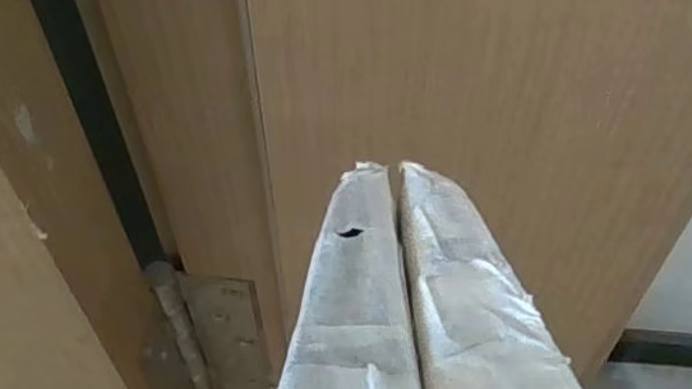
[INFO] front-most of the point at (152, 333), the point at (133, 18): The point at (133, 18)
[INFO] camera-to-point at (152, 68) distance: 0.332 meters
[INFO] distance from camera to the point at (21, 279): 0.335 meters
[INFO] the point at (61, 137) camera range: 0.318 meters
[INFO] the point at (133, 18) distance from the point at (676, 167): 0.216 meters
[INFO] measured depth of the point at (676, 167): 0.330 meters
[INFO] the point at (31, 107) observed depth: 0.293 meters
